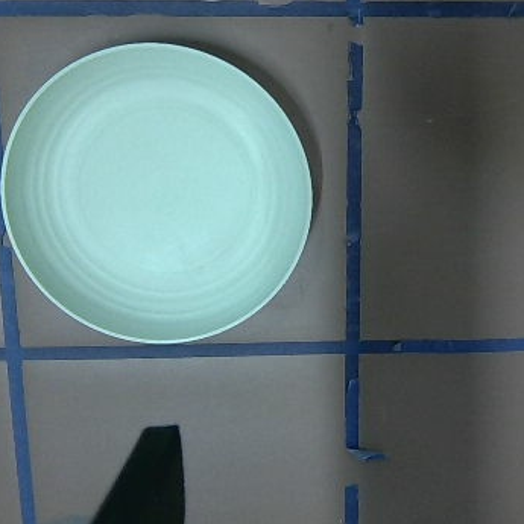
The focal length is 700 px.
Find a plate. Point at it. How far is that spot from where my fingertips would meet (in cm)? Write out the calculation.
Where the fingertips would meet: at (392, 442), depth: about 16.0 cm
Plate: at (157, 175), depth: about 48.0 cm
Ahead = object depth - fingertip depth = 48.0 - 16.0 = 32.0 cm
Right of the fingertips: about -13.6 cm
Down from the fingertips: about -6.7 cm
Total distance = sqrt(ahead^2 + right^2 + down^2) = sqrt(32.0^2 + (-13.6)^2 + (-6.7)^2) = 35.4 cm
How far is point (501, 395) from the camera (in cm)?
53.1
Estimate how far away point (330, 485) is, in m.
0.539
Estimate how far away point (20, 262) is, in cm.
49.1
